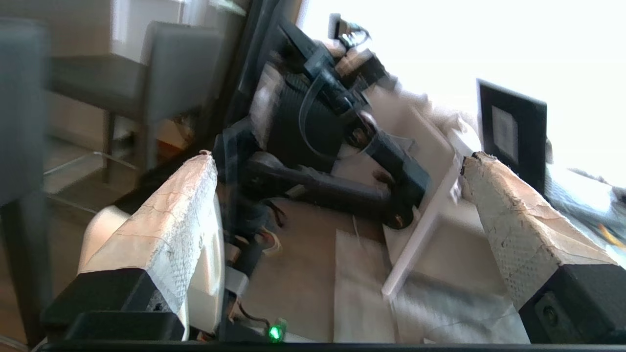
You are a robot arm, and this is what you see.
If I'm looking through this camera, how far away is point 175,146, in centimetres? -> 165.1
